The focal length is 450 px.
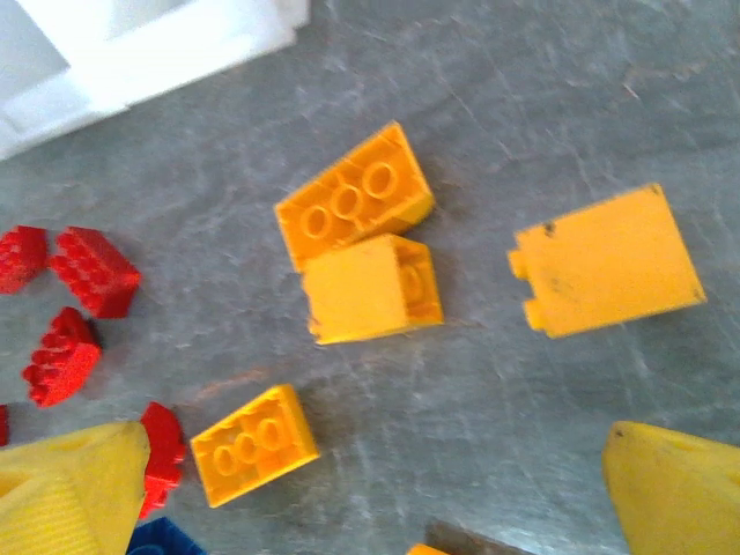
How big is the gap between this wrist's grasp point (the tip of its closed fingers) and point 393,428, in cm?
9.4

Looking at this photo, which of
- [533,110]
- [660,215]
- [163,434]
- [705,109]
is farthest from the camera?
[163,434]

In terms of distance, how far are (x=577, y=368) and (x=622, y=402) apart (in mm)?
17

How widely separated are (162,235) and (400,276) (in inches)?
7.04

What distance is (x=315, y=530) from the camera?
0.651ft

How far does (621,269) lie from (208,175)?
0.698 ft

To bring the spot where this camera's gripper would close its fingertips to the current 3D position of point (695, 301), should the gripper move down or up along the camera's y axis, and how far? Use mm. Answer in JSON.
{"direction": "up", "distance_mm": 28}

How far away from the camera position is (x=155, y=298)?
26.7 cm

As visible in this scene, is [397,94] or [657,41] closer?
[657,41]

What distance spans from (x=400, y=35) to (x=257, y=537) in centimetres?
24.0

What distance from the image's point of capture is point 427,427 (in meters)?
0.175

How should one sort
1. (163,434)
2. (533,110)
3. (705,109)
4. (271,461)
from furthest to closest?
(163,434), (271,461), (533,110), (705,109)

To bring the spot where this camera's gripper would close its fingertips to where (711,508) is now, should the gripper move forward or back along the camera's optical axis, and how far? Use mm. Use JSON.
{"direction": "back", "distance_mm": 28}

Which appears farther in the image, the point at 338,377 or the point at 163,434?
the point at 163,434

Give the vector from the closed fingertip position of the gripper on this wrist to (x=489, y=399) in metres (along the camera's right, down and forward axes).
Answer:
(0.041, 0.011, 0.071)

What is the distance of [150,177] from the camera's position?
0.911 feet

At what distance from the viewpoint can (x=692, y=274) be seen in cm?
11.0

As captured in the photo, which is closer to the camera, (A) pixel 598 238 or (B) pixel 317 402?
(A) pixel 598 238

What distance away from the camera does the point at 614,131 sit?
14.9 centimetres

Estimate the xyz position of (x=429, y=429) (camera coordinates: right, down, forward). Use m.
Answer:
(0.021, 0.060, 0.175)

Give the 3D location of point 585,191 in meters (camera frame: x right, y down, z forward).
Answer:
(0.072, -0.028, 0.153)

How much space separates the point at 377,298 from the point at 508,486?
8.1 centimetres

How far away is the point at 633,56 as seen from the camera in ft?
0.486

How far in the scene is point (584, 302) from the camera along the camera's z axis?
4.79 inches

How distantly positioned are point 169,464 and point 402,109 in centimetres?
20.5

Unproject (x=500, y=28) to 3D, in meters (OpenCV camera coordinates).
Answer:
(0.048, -0.094, 0.172)

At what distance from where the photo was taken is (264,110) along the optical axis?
0.233m
